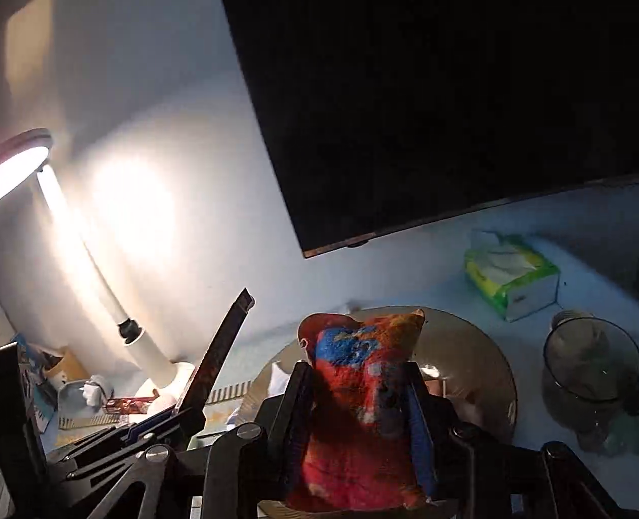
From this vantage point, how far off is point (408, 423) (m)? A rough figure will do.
Roughly 0.09 meters from the viewpoint.

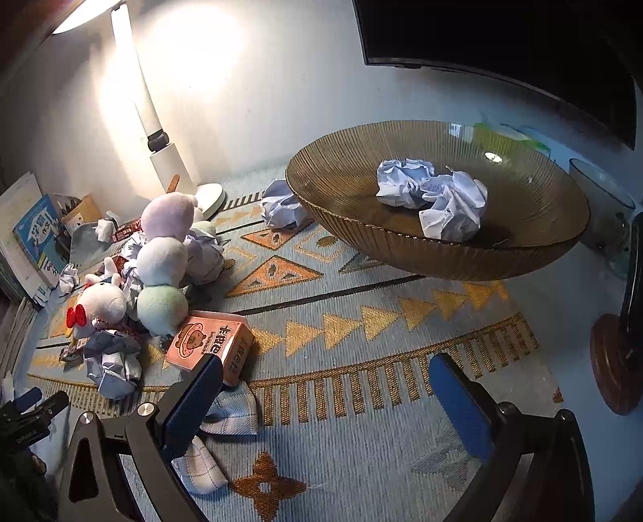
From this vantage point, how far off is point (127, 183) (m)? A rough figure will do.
Roughly 0.36 meters from the viewpoint.

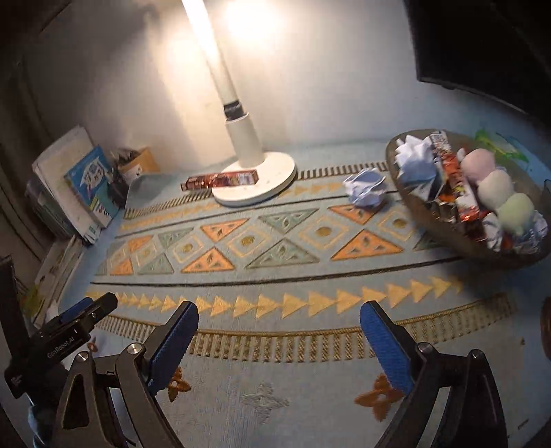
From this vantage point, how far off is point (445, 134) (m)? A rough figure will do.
Roughly 0.18 meters from the viewpoint.

